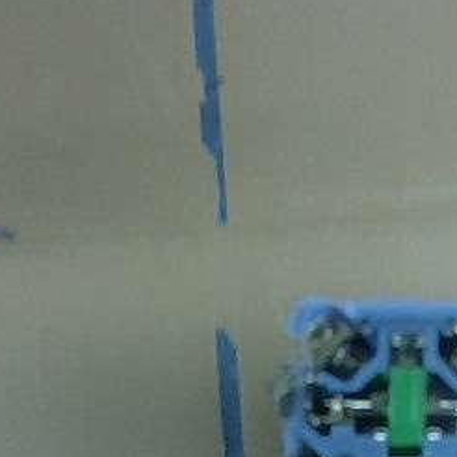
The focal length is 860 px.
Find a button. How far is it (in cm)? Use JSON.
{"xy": [400, 439], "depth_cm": 12.9}
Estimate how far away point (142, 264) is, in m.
0.440
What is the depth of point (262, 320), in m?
0.442
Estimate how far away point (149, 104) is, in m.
0.439
